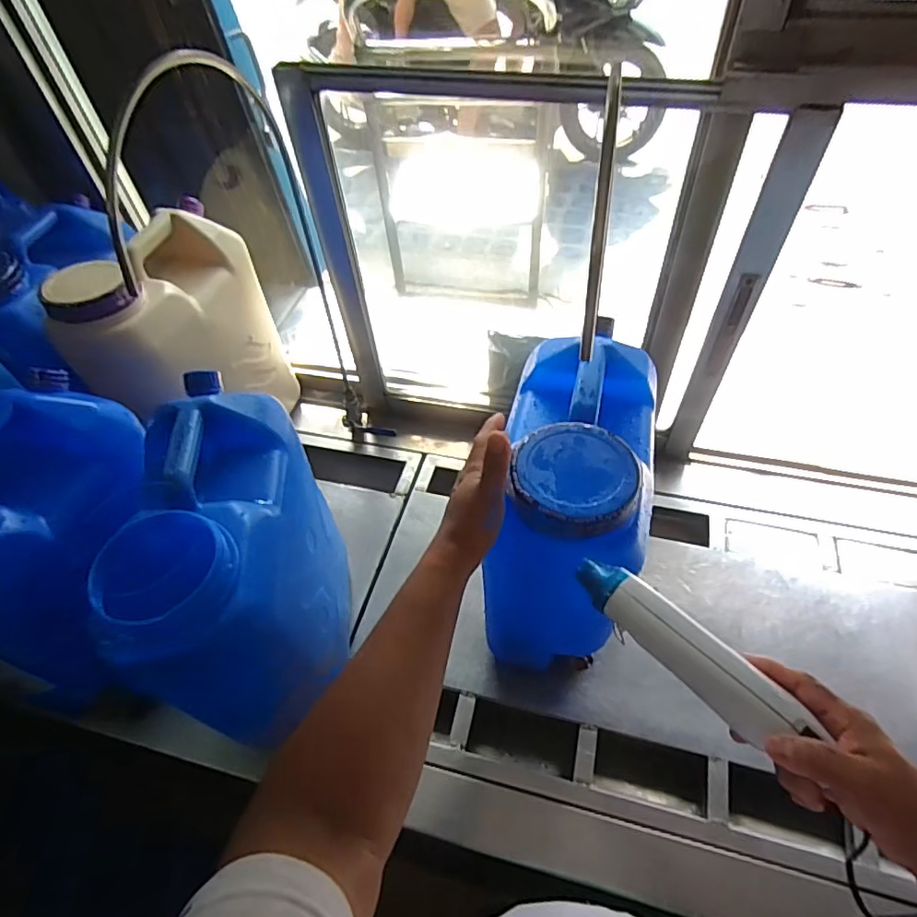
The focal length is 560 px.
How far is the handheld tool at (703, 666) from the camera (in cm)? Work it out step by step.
Edges: (584, 562), (789, 736)
Actual size across the line of sight ~ 20.9 cm
Size in the image = sqrt((789 - 584)**2 + (736 - 562)**2) = 269 px
Distance = focal length * actual size / size in the image = 560 * 20.9 / 269 = 43.5 cm
